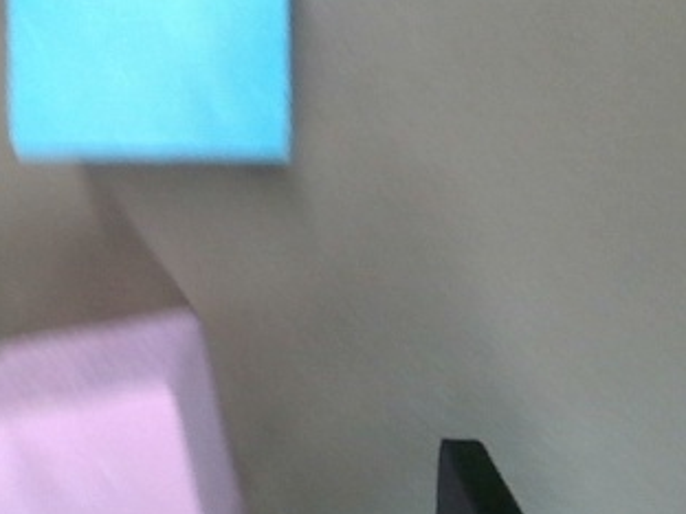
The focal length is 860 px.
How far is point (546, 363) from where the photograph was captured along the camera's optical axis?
0.865ft

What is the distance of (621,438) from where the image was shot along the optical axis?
271 millimetres

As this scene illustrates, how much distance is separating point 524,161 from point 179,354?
11.1cm

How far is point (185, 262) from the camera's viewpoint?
24.7 centimetres

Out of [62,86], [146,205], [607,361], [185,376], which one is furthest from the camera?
[607,361]

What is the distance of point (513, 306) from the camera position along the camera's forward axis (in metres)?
0.26

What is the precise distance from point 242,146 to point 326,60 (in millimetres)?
63

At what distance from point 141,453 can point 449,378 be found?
0.10m

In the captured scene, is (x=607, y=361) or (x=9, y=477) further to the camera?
(x=607, y=361)

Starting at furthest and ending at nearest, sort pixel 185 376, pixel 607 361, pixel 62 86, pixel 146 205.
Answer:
pixel 607 361 > pixel 146 205 > pixel 185 376 > pixel 62 86

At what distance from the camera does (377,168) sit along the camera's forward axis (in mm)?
245

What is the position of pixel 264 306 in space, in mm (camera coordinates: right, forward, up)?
(-23, 252, -14)

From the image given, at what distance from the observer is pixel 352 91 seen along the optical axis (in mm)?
239

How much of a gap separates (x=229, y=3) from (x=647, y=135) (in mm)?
133

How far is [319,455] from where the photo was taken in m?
0.27

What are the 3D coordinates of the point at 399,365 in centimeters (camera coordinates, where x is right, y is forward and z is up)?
(1.6, 26.0, -3.2)

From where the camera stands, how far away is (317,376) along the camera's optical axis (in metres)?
0.26

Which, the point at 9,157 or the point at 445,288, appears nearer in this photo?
the point at 9,157

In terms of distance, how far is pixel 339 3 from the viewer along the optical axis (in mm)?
233

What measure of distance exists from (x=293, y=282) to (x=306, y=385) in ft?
0.10

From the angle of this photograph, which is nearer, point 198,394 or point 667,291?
point 198,394

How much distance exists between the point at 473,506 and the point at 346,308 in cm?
12.3

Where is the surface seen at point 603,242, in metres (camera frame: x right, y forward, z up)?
(0.074, 0.256, 0.005)
